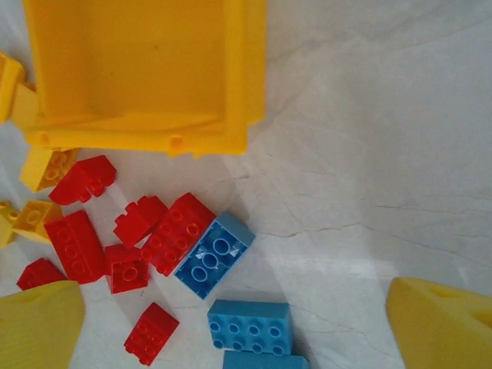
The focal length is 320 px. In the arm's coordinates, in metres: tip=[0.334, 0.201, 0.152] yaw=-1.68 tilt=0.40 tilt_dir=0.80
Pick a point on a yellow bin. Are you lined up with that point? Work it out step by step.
Yellow bin: at (245, 61)
Going straight down, the gripper lands at: (295, 184)
Gap right in the image ~ -0.015 m
Gap up in the image ~ 0.074 m
Image right, in the arm's axes = (cos(yaw), sin(yaw)) = (cos(-1.68), sin(-1.68)) = (-0.109, -0.994)
Image up, in the arm's axes = (-sin(yaw), cos(yaw)) = (0.994, -0.109)
Move = gap right * image right + gap up * image up = -0.015 * (-0.109, -0.994) + 0.074 * (0.994, -0.109) = (0.075, 0.007) m
Goal = tip + move = (0.334, 0.201) + (0.075, 0.007) = (0.409, 0.208) m
Distance to move = sqrt(0.075**2 + 0.007**2) = 0.075 m
Lined up (within 0.02 m)? 0.075 >= 0.02, so no
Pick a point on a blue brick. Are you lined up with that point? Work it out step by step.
Blue brick: at (214, 254)
Going straight down, the gripper lands at: (295, 184)
Gap right in the image ~ -0.055 m
Gap up in the image ~ -0.051 m
Image right, in the arm's axes = (cos(yaw), sin(yaw)) = (cos(-1.68), sin(-1.68)) = (-0.109, -0.994)
Image up, in the arm's axes = (-sin(yaw), cos(yaw)) = (0.994, -0.109)
Move = gap right * image right + gap up * image up = -0.055 * (-0.109, -0.994) + (-0.051) * (0.994, -0.109) = (-0.045, 0.060) m
Goal = tip + move = (0.334, 0.201) + (-0.045, 0.060) = (0.289, 0.261) m
Distance to move = sqrt((-0.045)**2 + 0.060**2) = 0.075 m
Lined up (within 0.02 m)? 0.075 >= 0.02, so no
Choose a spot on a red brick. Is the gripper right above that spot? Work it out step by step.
Red brick: at (176, 232)
Going straight down, the gripper lands at: (295, 184)
Gap right in the image ~ -0.086 m
Gap up in the image ~ -0.040 m
Image right, in the arm's axes = (cos(yaw), sin(yaw)) = (cos(-1.68), sin(-1.68)) = (-0.109, -0.994)
Image up, in the arm's axes = (-sin(yaw), cos(yaw)) = (0.994, -0.109)
Move = gap right * image right + gap up * image up = -0.086 * (-0.109, -0.994) + (-0.040) * (0.994, -0.109) = (-0.030, 0.090) m
Goal = tip + move = (0.334, 0.201) + (-0.030, 0.090) = (0.304, 0.291) m
Distance to move = sqrt((-0.030)**2 + 0.090**2) = 0.095 m
Lined up (within 0.02 m)? 0.095 >= 0.02, so no
